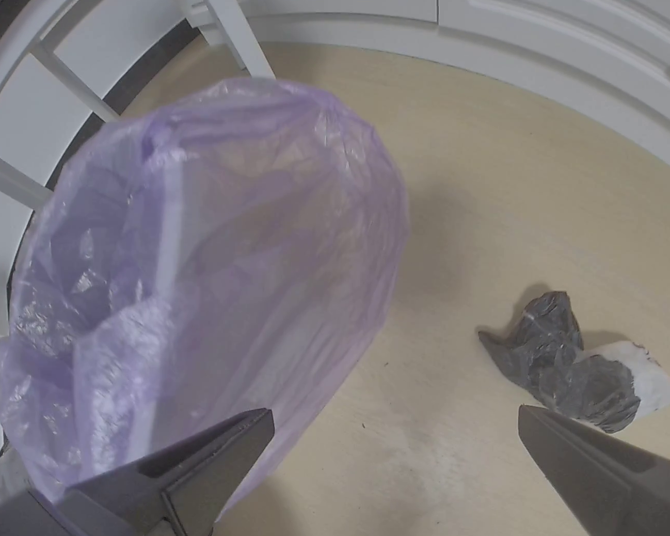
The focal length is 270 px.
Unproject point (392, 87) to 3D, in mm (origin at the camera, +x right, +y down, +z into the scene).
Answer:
(87, -316, 409)

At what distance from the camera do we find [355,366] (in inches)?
11.31

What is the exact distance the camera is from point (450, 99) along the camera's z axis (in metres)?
0.366

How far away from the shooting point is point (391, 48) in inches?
17.08

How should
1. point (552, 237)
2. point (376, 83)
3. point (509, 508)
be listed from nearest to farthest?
point (509, 508) < point (552, 237) < point (376, 83)

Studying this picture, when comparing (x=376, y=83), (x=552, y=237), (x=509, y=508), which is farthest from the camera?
(x=376, y=83)

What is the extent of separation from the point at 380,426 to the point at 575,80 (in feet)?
1.824

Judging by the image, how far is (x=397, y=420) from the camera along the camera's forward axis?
0.255 metres

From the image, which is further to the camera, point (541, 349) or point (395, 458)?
point (395, 458)

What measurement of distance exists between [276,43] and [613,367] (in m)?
0.896

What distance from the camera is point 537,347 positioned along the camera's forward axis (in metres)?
0.197

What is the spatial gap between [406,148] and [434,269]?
0.610 ft

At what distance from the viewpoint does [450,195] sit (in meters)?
0.314

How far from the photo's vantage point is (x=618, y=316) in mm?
200

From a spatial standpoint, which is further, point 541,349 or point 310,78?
point 310,78

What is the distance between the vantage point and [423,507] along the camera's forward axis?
0.702ft

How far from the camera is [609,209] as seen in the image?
23.7cm

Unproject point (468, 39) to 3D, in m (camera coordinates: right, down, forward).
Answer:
(0.197, -0.380, 0.321)

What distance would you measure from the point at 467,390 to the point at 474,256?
0.152m

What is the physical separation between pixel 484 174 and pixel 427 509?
415mm

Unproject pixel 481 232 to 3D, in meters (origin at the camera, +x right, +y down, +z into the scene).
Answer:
(0.174, -0.045, 0.287)

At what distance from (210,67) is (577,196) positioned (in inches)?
36.26

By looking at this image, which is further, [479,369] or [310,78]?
[310,78]
